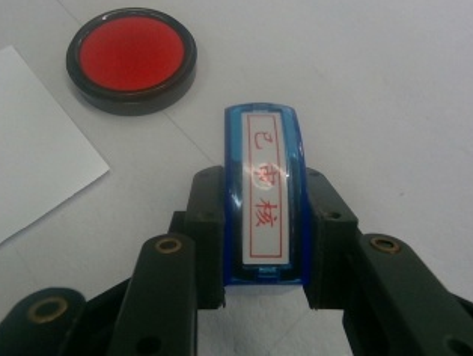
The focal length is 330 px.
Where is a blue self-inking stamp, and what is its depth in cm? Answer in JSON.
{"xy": [265, 257], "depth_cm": 8.5}
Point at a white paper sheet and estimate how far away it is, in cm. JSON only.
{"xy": [5, 156], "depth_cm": 15.7}
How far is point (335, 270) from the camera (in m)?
0.078
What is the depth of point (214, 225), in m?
0.076
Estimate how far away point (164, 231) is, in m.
0.146
